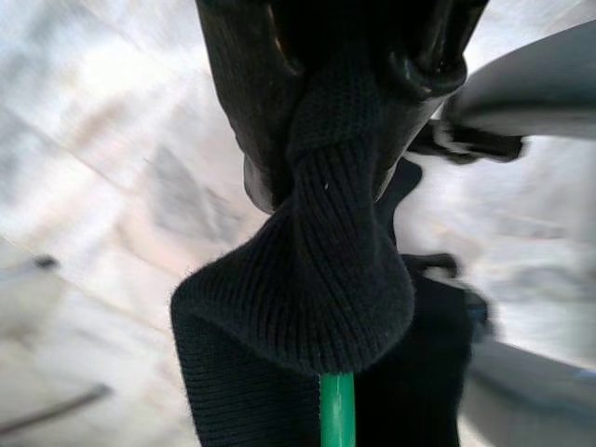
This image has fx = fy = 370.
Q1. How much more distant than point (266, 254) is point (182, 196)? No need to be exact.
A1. Point (182, 196) is more remote from the camera than point (266, 254) by 741 mm.

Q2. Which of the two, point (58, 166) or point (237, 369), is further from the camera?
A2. Between point (58, 166) and point (237, 369), the more distant from the lens is point (58, 166).

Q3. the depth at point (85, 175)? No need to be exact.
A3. The distance between the lens and point (85, 175) is 811 mm.

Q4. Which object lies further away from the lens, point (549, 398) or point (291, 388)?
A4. Looking at point (549, 398) and point (291, 388), the one further back is point (549, 398).

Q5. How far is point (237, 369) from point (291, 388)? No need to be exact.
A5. Going straight from point (237, 369) to point (291, 388) covers 13 mm.

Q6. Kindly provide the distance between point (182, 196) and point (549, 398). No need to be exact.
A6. From point (182, 196) to point (549, 398) it is 717 mm.

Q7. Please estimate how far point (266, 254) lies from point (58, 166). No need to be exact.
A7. distance from point (266, 254) to point (58, 166) is roughly 922 mm

